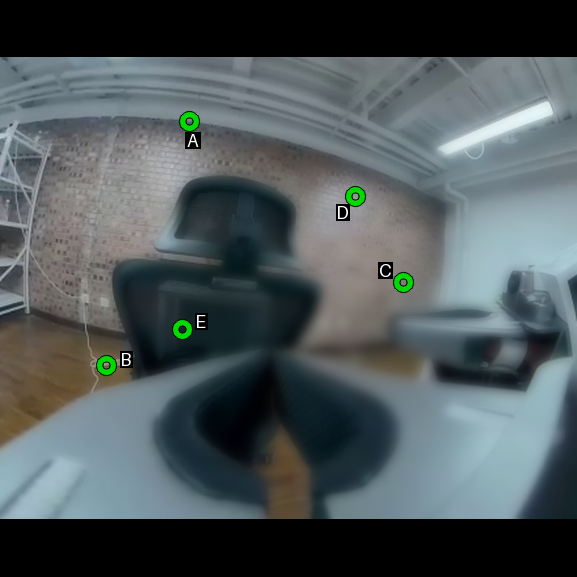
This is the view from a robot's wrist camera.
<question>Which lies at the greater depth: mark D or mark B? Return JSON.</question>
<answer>{"answer": "mark D"}</answer>
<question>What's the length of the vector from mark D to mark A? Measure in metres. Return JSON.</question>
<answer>{"answer_m": 2.11}</answer>
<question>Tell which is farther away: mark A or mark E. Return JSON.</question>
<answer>{"answer": "mark A"}</answer>
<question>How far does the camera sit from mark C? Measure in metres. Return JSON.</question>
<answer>{"answer_m": 2.66}</answer>
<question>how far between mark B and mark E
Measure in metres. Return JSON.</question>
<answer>{"answer_m": 1.60}</answer>
